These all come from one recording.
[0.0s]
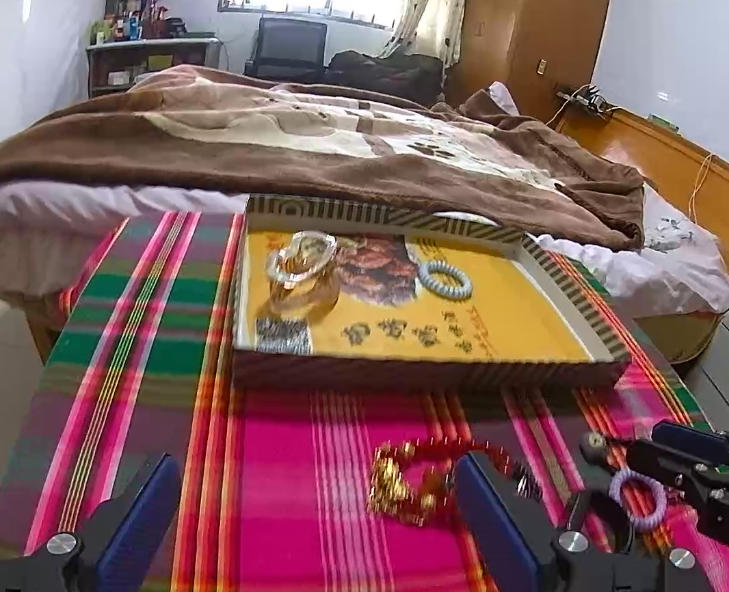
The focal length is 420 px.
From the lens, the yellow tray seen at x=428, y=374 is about 0.262 meters away.
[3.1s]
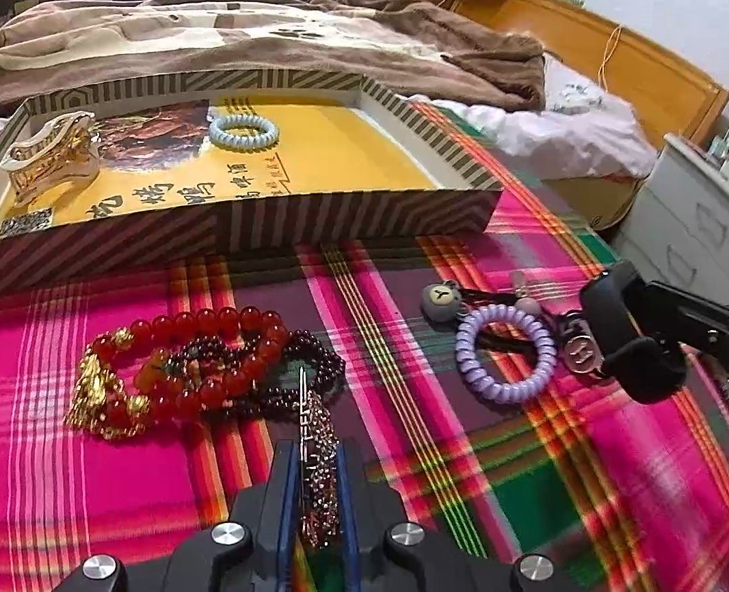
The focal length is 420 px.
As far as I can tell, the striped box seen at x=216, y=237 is 0.193 meters from the camera.
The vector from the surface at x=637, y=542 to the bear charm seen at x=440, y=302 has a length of 0.153 meters.
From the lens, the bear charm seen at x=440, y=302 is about 0.200 meters away.
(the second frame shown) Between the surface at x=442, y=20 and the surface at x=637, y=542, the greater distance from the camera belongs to the surface at x=442, y=20.
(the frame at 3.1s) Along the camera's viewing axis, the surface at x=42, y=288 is 0.161 meters out.
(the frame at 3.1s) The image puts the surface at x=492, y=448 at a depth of 0.161 meters.
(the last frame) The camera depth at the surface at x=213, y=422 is 0.140 meters.
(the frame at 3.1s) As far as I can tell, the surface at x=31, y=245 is 0.143 meters from the camera.
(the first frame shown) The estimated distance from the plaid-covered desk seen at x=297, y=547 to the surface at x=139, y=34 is 2.676 meters.
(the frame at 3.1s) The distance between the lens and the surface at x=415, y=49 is 1.117 meters.
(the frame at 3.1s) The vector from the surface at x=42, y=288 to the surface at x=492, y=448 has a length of 0.220 meters.
